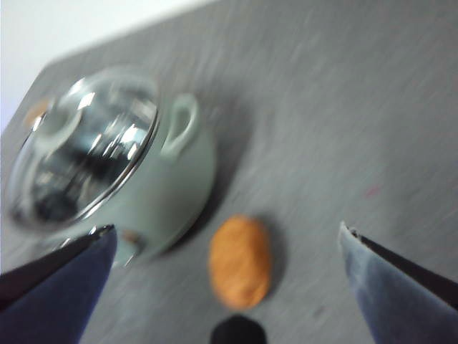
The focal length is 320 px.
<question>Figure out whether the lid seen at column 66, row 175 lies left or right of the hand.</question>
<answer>left</answer>
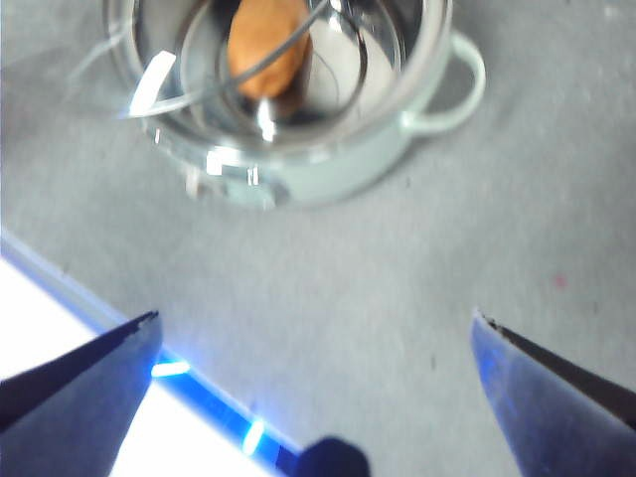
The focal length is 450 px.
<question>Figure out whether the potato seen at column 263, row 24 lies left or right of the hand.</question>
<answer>left</answer>
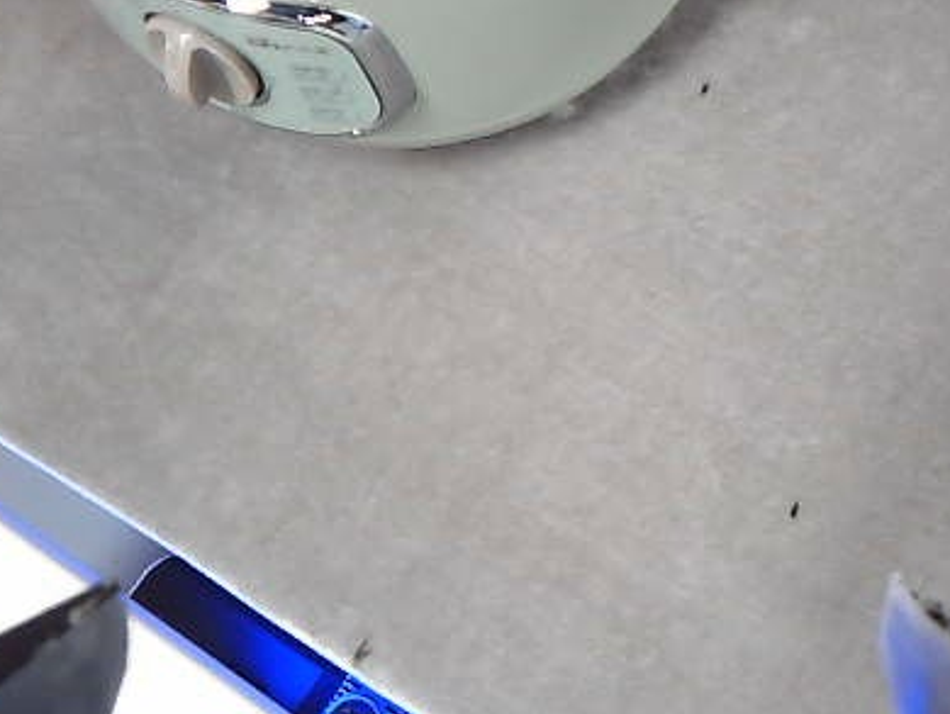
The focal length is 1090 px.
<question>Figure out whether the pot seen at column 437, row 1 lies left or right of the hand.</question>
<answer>left</answer>
